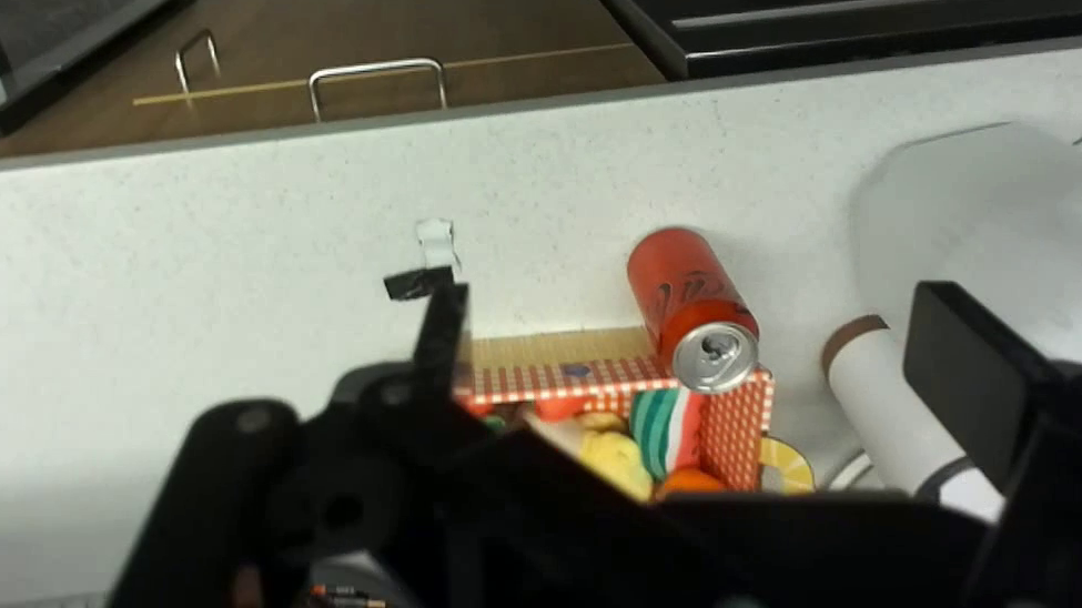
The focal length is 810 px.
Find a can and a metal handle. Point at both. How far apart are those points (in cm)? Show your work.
Can: pixel (703, 326), depth ≈ 49.9 cm
Metal handle: pixel (392, 66), depth ≈ 67.8 cm
Difference in the image plane ≈ 29.2 cm
Depth difference = 67.8 - 49.9 = 17.9 cm
Distance = √(difference in the image plane² + depth difference²) = √(29.2² + 17.9²) = 34.2 cm
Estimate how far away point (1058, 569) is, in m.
0.075
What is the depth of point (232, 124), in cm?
60.2
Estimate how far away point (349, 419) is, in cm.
11.5
